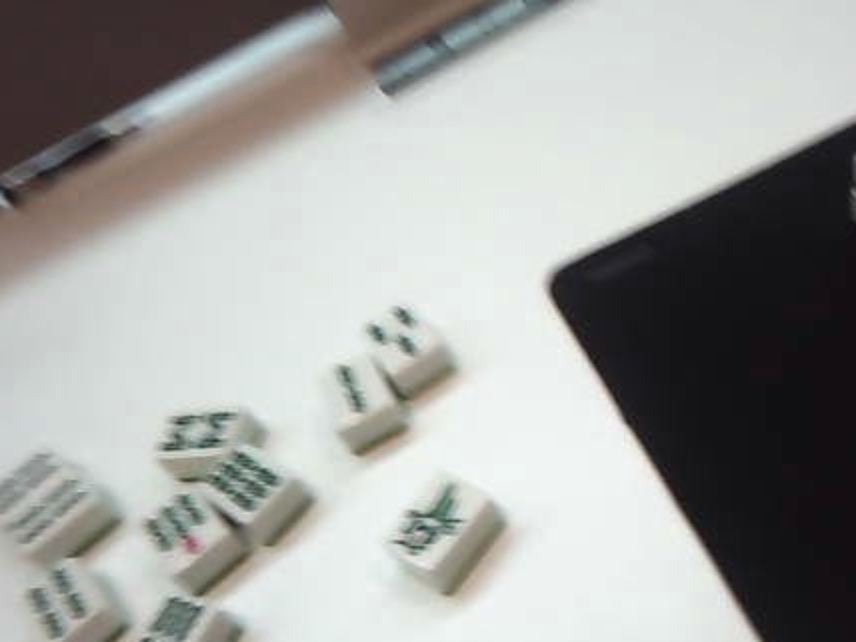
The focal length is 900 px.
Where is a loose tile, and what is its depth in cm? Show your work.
Location: (187, 519)
Edges: (163, 507), (222, 577)
Size in the image = √((222 − 163)² + (577 − 507)²) = 92 px
Physical size ≈ 4.6 cm
Distance = focal length × physical size ÷ size in the image = 900 × 4.6 ÷ 92 = 45.0 cm
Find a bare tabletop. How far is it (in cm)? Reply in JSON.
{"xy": [549, 501], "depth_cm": 40.3}
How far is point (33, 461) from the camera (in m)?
0.491
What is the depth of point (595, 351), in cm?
44.7
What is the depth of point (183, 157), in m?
0.696
